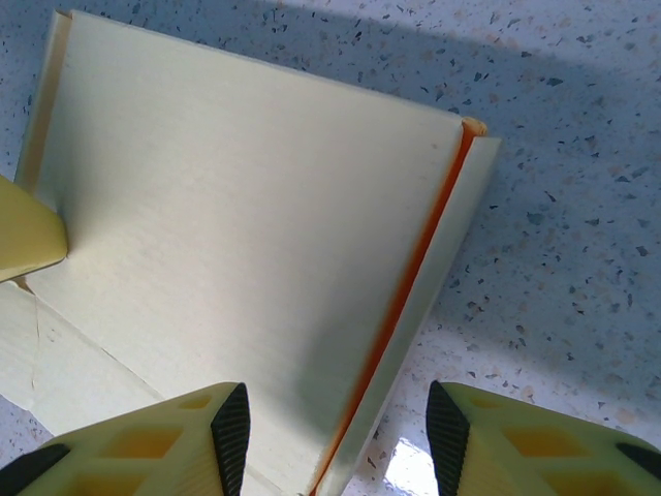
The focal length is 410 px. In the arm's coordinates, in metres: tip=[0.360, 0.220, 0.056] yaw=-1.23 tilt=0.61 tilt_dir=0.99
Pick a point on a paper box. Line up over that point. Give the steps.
Paper box: pixel (238, 207)
Where the gripper would land: (349, 393)
Offset right in the picture ≈ -0.032 m
Offset up in the picture ≈ 0.047 m
Picture right, in the arm's axes = (cos(yaw), sin(yaw)) = (cos(-1.23), sin(-1.23)) = (0.334, -0.942)
Picture up, in the arm's axes = (-sin(yaw), cos(yaw)) = (0.942, 0.334)
Move = offset right · picture right + offset up · picture up = -0.032 · (0.334, -0.942) + 0.047 · (0.942, 0.334) = (0.034, 0.046) m
Goal = tip + move = (0.360, 0.220) + (0.034, 0.046) = (0.394, 0.266) m
Length of the move = √(0.034² + 0.046²) = 0.057 m
Lined up before moving (within 0.02 m)? 0.057 ≥ 0.02, so no
